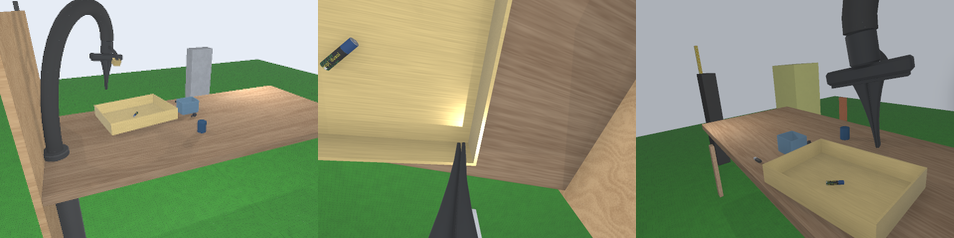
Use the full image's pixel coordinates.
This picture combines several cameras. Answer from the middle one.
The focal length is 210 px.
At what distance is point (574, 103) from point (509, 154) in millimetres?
126

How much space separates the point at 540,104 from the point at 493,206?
1557 mm

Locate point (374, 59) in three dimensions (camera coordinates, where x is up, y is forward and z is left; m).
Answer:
(0.067, 0.234, 0.115)

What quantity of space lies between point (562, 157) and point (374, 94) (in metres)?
0.30

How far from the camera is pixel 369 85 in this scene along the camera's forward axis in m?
0.24

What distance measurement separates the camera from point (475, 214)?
5.260 ft

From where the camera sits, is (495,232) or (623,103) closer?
(623,103)

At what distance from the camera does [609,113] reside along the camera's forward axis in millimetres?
331

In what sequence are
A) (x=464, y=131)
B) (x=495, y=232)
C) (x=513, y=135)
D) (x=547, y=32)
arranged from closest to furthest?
(x=547, y=32), (x=464, y=131), (x=513, y=135), (x=495, y=232)

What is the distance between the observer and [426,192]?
4.896 feet

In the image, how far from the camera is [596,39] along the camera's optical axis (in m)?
0.27

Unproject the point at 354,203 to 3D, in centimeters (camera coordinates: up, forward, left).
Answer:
(-58.2, 142.4, 84.2)

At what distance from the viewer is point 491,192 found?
1.61 meters

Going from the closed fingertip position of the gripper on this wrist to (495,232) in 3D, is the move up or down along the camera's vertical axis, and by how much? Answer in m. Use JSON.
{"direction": "down", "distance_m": 0.973}

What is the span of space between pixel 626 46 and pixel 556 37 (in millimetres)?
107

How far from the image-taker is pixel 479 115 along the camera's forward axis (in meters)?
0.25

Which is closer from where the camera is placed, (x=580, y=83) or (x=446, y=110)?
(x=446, y=110)

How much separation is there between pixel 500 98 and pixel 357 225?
1.73 metres

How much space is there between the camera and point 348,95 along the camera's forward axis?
0.25 meters

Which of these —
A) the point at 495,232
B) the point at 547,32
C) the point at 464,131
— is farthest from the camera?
the point at 495,232

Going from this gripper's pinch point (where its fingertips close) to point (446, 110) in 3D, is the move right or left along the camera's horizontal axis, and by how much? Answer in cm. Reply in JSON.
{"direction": "left", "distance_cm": 3.1}

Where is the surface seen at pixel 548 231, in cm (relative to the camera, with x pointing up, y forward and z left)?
(-106.3, 195.7, -67.8)

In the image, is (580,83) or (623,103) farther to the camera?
(623,103)

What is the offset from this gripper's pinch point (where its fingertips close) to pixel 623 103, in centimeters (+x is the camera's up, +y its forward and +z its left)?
(4.6, 18.2, -23.7)

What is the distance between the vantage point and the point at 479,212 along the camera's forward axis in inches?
66.13

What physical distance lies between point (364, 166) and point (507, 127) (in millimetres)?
1292

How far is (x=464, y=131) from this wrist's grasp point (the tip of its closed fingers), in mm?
156
